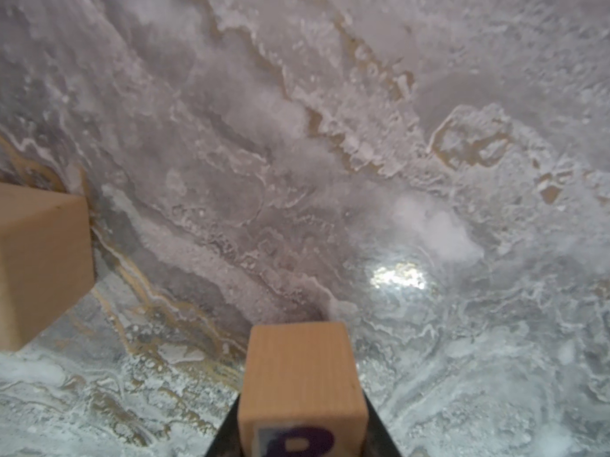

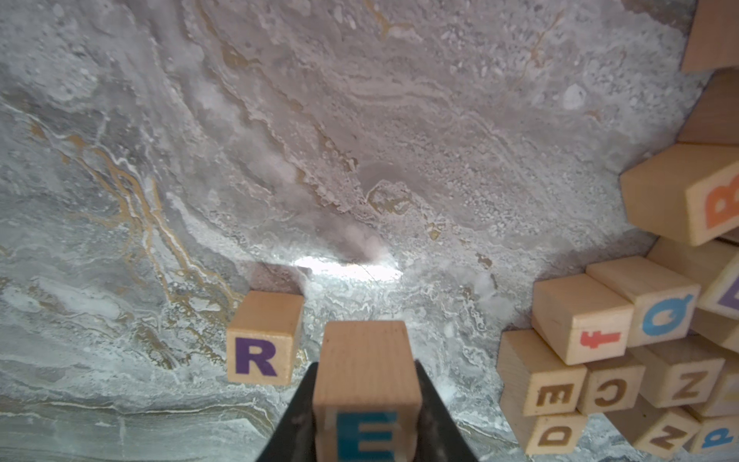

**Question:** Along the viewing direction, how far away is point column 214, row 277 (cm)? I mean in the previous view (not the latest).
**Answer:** 9.6 cm

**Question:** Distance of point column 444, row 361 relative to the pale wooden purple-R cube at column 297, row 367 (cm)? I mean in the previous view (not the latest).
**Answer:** 6.3 cm

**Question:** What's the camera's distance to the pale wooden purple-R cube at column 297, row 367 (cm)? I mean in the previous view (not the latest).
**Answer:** 7.6 cm

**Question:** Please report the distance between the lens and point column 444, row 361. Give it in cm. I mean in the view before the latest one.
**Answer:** 10.8 cm

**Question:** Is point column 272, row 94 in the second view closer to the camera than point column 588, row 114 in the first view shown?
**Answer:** no

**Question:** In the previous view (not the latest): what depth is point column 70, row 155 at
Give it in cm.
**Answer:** 8.3 cm

